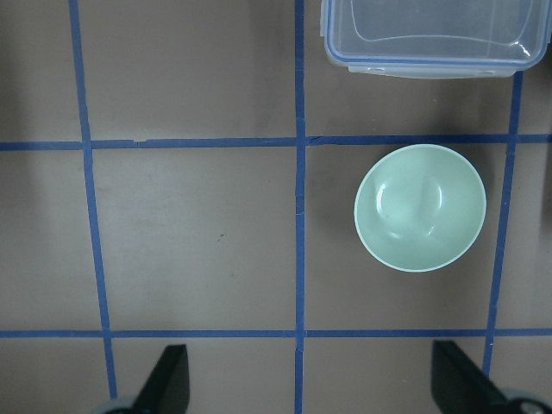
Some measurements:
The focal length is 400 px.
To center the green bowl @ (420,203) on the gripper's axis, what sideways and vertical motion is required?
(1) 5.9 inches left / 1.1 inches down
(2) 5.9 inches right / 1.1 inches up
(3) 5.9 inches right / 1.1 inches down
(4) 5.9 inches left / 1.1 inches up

2

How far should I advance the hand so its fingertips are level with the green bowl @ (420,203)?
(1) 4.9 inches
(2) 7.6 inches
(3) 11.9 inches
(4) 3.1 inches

3

